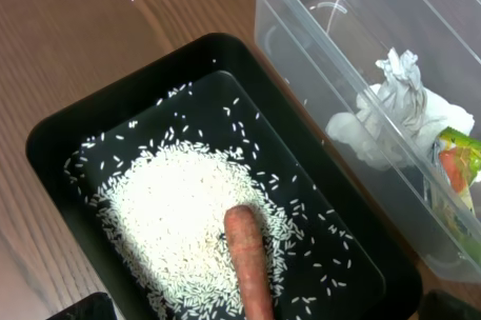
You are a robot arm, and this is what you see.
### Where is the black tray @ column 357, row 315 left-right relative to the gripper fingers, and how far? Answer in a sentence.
The left/right gap between the gripper fingers and the black tray @ column 357, row 315 measures 3.0 in to the right.

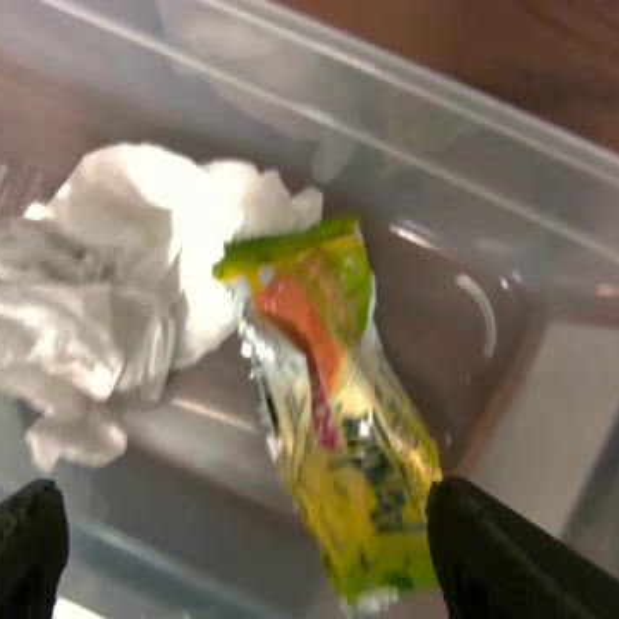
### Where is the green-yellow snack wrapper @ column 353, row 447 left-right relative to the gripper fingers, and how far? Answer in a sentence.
The left/right gap between the gripper fingers and the green-yellow snack wrapper @ column 353, row 447 measures 1.4 in to the right.

